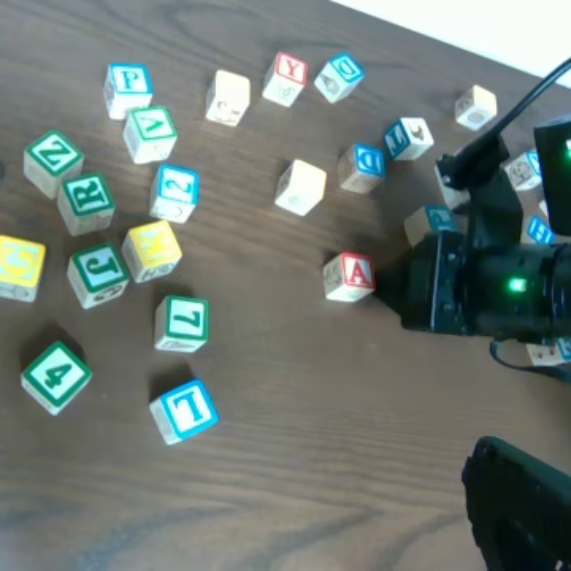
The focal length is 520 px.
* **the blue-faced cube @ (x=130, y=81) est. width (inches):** 1.5
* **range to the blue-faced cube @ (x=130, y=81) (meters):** 0.403
